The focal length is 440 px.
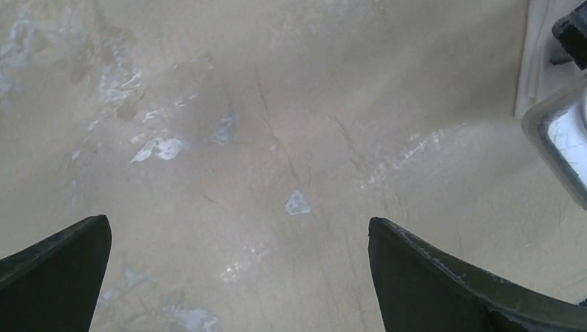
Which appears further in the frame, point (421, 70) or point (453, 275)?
point (421, 70)

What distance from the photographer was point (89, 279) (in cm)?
12.6

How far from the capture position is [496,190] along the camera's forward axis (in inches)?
12.17

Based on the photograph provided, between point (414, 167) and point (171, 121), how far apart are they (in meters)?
0.16

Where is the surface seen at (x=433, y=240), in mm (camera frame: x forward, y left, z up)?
(312, -96, -52)

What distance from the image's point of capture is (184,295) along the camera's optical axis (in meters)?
0.30

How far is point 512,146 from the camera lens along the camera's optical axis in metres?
0.30

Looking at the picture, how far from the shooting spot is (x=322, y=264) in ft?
1.01

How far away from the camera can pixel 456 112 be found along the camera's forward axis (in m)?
0.29

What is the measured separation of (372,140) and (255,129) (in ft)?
0.25

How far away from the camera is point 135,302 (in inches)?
11.69

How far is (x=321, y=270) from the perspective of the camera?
308 mm

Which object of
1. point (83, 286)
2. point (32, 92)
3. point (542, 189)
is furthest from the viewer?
point (542, 189)

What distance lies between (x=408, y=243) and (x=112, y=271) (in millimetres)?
239

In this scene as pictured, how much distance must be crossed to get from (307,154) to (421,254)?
184 millimetres

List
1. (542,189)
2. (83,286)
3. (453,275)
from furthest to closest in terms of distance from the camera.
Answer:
(542,189), (83,286), (453,275)

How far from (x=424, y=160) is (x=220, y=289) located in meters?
0.16

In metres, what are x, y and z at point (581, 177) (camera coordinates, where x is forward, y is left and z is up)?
(0.135, -0.085, -0.003)

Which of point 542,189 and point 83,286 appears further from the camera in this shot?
point 542,189

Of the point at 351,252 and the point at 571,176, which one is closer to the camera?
the point at 571,176

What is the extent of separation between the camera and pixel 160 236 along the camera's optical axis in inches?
11.37

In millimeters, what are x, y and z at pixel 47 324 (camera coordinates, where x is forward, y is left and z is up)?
(100, 59, -38)

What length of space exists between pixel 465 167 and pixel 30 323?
0.28 meters
